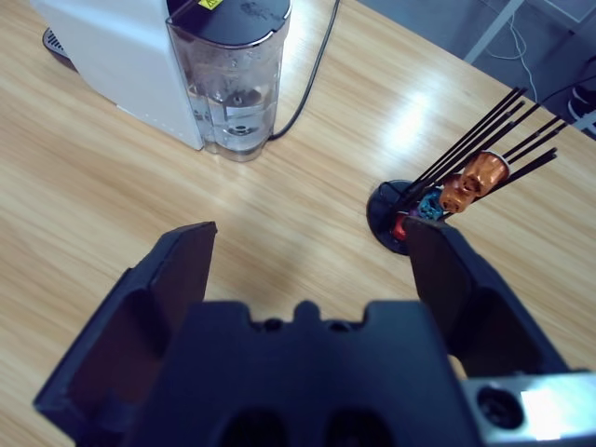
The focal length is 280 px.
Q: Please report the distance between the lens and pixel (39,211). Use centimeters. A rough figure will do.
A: Approx. 31 cm.
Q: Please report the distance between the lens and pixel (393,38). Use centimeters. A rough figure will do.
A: Approx. 49 cm.
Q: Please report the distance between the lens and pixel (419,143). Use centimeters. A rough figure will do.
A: Approx. 43 cm.
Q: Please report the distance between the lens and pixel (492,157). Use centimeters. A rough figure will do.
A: Approx. 22 cm.
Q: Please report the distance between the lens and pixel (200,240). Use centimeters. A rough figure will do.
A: Approx. 11 cm.
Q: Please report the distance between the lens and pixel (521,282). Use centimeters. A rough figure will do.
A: Approx. 39 cm.
